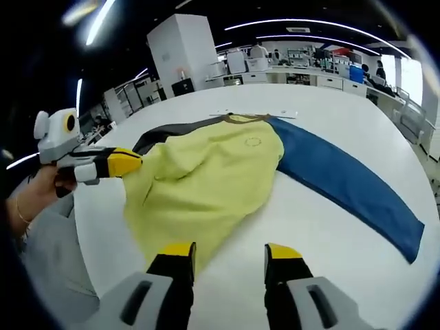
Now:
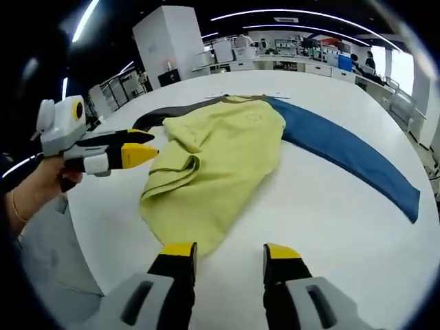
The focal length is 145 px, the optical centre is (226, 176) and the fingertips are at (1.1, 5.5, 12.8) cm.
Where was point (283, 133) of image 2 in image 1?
[279, 164]
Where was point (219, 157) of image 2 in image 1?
[209, 188]
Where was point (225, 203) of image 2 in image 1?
[208, 237]
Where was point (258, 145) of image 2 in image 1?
[250, 176]
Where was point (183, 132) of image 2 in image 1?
[177, 158]
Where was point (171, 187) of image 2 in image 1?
[160, 212]
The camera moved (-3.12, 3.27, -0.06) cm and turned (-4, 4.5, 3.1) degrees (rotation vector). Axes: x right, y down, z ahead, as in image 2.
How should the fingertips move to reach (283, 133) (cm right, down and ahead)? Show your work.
In image 1: (279, 164)
Lens distortion: too large to triangulate
Depth by eye ≈ 22.6 cm
Right of the camera ≈ 9.6 cm
Down from the camera ≈ -7.3 cm
Offset = (right, down, depth) − fingertips = (9.6, -7.3, 22.6) − (1.1, 5.5, 12.8) = (8.5, -12.8, 9.8) cm
Between the fingers? no
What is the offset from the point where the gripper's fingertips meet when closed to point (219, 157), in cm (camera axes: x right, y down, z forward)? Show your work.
In image 1: (209, 188)
Lens distortion: small
Corrected for the turn = (209, 188) rotated by (4, -4.5, -3.1) degrees = (198, 179)
Parallax in y = 179 − 157 = 22 px
Pixels from centre = 179 − 176 = 3 px
Depth = (focal length × move down − pixels from centre × move ahead) ÷ parallax = (145 × 3.27 − 3 × (-0.06)) ÷ 22 = (474.15 − (-0.18)) ÷ 22 = 474.33 ÷ 22 = 21.6 cm
Right of the camera = (x − centre x) × depth ÷ focal length = (219 − 226) × 21.6 ÷ 145 = -1.0 cm
Down from the camera = (y − centre y) × depth ÷ focal length = (157 − 176) × 21.6 ÷ 145 = -2.8 cm
Offset = (right, down, depth) − fingertips = (-1.0, -2.8, 21.6) − (1.1, 5.5, 12.8) = (-2.1, -8.3, 8.8) cm
Between the fingers? no
